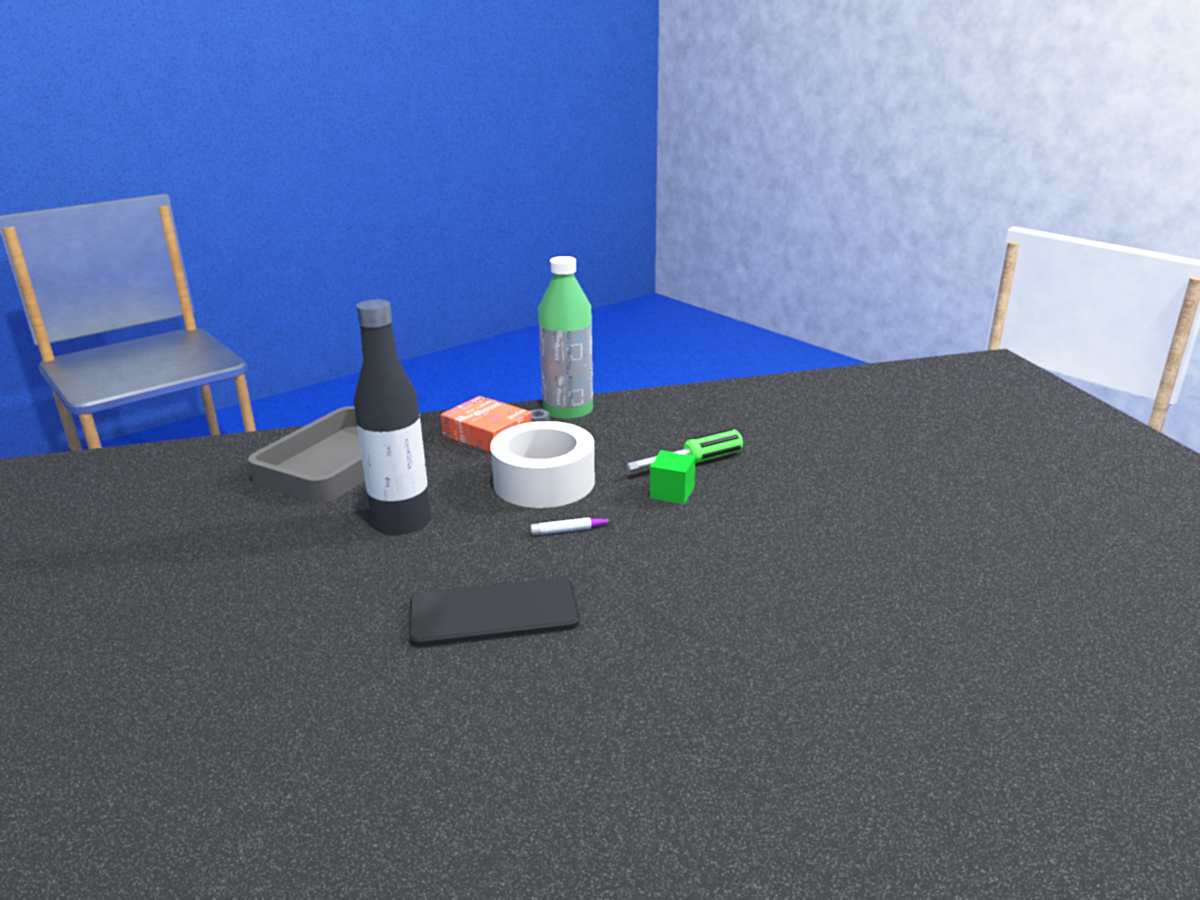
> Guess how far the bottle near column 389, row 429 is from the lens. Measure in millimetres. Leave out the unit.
863
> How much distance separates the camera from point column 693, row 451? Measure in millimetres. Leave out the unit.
1027
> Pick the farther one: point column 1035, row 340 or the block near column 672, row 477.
point column 1035, row 340
